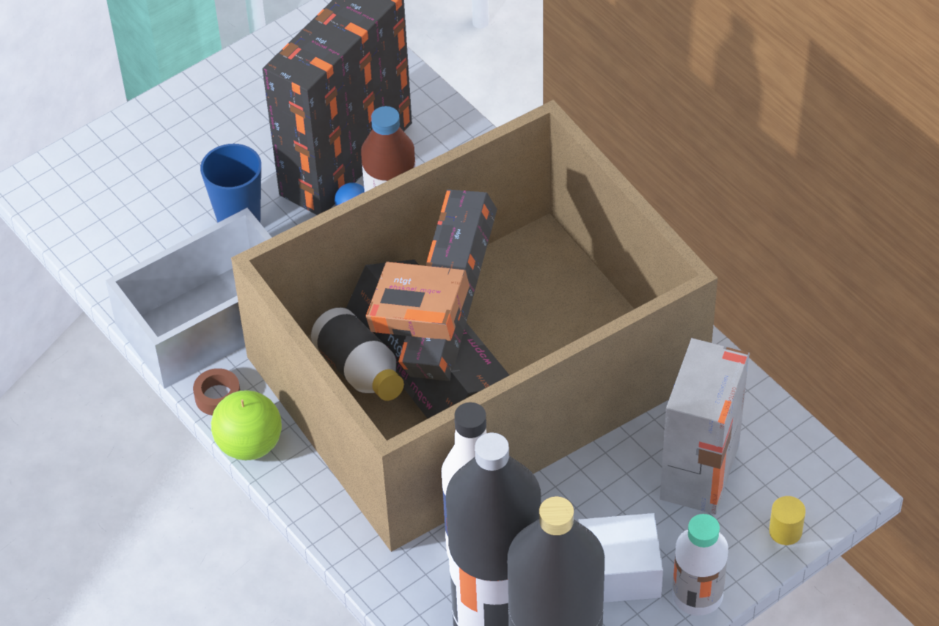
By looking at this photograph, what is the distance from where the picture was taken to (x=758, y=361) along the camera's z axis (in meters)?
3.29

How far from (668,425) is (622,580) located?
160 mm

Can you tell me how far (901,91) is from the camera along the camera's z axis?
267.9 cm

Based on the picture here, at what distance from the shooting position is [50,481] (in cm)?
350.8

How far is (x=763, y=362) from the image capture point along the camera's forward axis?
3.28 meters

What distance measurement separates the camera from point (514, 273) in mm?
2645

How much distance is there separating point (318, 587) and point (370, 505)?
994mm

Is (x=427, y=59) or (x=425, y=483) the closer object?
(x=425, y=483)

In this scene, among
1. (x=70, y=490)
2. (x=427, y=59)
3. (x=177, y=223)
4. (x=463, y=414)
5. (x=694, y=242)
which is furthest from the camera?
(x=427, y=59)

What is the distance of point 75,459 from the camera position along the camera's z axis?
3.53 m

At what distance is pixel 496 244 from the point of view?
2673 mm

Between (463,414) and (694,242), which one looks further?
(694,242)

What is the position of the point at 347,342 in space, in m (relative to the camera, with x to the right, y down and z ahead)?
(-0.128, 0.031, 2.485)

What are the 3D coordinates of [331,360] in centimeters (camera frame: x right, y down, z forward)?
(-14.5, 5.0, 250.3)

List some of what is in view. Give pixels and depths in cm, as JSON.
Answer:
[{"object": "cylinder", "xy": [787, 520], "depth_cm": 239.1}]

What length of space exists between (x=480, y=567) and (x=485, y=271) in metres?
0.53

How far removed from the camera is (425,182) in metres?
2.53

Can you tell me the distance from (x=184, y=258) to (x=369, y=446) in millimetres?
403
